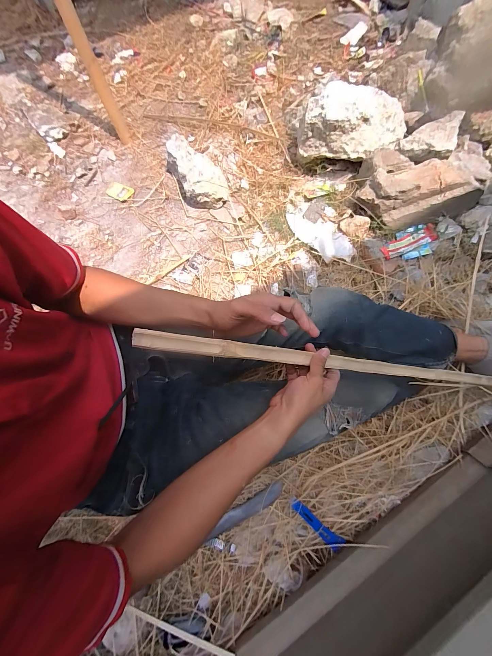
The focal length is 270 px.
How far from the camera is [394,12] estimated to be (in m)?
1.268

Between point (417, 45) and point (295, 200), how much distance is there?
865mm

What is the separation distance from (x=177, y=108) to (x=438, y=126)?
1019 millimetres

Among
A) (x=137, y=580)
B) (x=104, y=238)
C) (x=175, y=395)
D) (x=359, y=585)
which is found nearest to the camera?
(x=137, y=580)

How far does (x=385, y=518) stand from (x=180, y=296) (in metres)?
0.691

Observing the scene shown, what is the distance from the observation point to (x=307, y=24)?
51.18 inches

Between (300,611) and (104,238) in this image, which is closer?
(300,611)

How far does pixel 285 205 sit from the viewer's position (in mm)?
1010

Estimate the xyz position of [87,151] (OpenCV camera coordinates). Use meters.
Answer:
(-0.649, -0.720, 1.095)

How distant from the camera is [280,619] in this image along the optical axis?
0.551 m

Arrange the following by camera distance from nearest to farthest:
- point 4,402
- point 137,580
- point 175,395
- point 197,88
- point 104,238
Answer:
point 4,402 < point 137,580 < point 175,395 < point 104,238 < point 197,88

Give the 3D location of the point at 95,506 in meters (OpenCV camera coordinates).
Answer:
(-0.237, 0.280, 0.420)

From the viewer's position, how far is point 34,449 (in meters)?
0.263

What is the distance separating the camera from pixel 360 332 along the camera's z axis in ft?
1.858

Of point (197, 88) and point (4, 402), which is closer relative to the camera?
point (4, 402)

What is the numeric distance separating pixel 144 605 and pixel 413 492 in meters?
0.683

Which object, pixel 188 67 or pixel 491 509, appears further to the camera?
pixel 188 67

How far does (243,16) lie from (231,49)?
24.9cm

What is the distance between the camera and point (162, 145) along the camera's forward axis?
3.608ft

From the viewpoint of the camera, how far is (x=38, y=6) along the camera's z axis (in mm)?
1284

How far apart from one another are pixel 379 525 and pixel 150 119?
161.5 cm

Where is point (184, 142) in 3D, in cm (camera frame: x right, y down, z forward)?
(-23.1, -69.5, 100.2)

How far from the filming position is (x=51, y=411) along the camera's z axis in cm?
30.3
